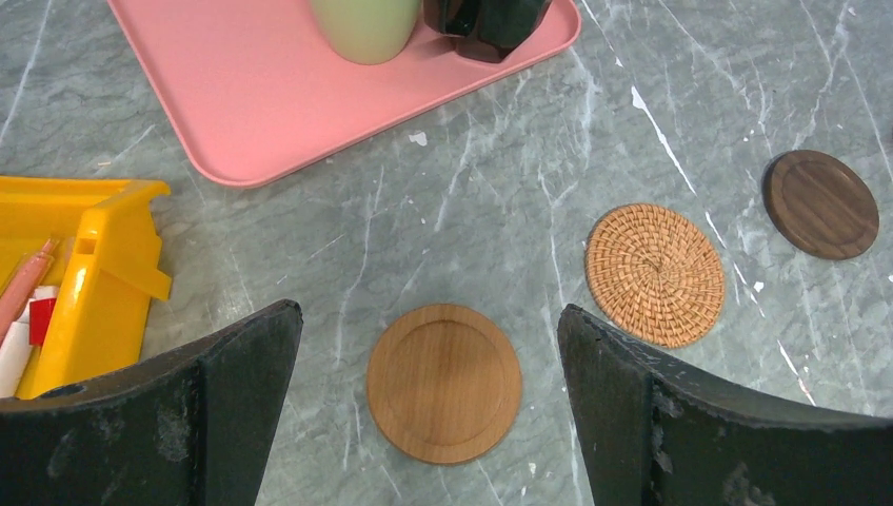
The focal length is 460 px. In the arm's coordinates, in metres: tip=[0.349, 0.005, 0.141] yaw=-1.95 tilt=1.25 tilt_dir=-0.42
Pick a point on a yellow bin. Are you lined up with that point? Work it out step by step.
Yellow bin: at (94, 213)
Where the gripper would land if lowered straight down: (411, 361)
Error right in the image ≈ -0.142 m
Error up in the image ≈ 0.049 m
Image right, in the arm's axes = (cos(yaw), sin(yaw)) = (cos(-1.95), sin(-1.95)) = (-0.370, -0.929)
Image up, in the arm's axes = (-sin(yaw), cos(yaw)) = (0.929, -0.370)
Move = error right × image right + error up × image up = -0.142 × (-0.370, -0.929) + 0.049 × (0.929, -0.370) = (0.098, 0.114) m
Target = tip + move = (0.349, 0.005) + (0.098, 0.114) = (0.447, 0.119) m
Distance to move = √(0.098² + 0.114²) = 0.150 m
Lined up (within 0.02 m)? 0.150 ≥ 0.02, so no
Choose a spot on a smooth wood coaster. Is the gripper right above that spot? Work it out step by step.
Smooth wood coaster: at (444, 369)
Where the gripper would land if lowered straight down: (411, 361)
Error right in the image ≈ 0.020 m
Error up in the image ≈ -0.004 m
Image right, in the arm's axes = (cos(yaw), sin(yaw)) = (cos(-1.95), sin(-1.95)) = (-0.370, -0.929)
Image up, in the arm's axes = (-sin(yaw), cos(yaw)) = (0.929, -0.370)
Move = error right × image right + error up × image up = 0.020 × (-0.370, -0.929) + (-0.004) × (0.929, -0.370) = (-0.011, -0.017) m
Target = tip + move = (0.349, 0.005) + (-0.011, -0.017) = (0.338, -0.012) m
Distance to move = √((-0.011)² + (-0.017)²) = 0.02025 m
Lined up (within 0.02 m)? 0.02025 ≥ 0.02, so no
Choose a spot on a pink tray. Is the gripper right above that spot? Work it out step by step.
Pink tray: at (271, 104)
Where the gripper would land if lowered straight down: (411, 361)
Error right in the image ≈ -0.100 m
Error up in the image ≈ 0.168 m
Image right, in the arm's axes = (cos(yaw), sin(yaw)) = (cos(-1.95), sin(-1.95)) = (-0.370, -0.929)
Image up, in the arm's axes = (-sin(yaw), cos(yaw)) = (0.929, -0.370)
Move = error right × image right + error up × image up = -0.100 × (-0.370, -0.929) + 0.168 × (0.929, -0.370) = (0.193, 0.031) m
Target = tip + move = (0.349, 0.005) + (0.193, 0.031) = (0.542, 0.036) m
Distance to move = √(0.193² + 0.031²) = 0.195 m
Lined up (within 0.02 m)? 0.195 ≥ 0.02, so no
